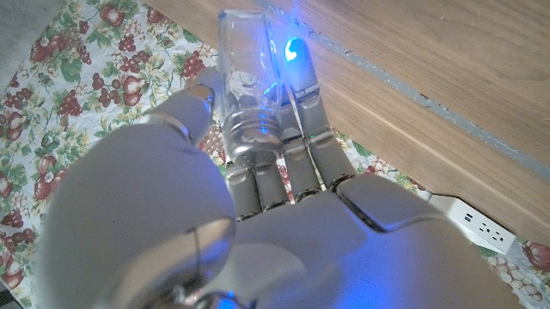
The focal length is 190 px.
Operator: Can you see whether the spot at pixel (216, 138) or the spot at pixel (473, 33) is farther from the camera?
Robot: The spot at pixel (216, 138).
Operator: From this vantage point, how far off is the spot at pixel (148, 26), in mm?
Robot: Approximately 609 mm.
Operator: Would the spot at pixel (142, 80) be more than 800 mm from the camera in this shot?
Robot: No.
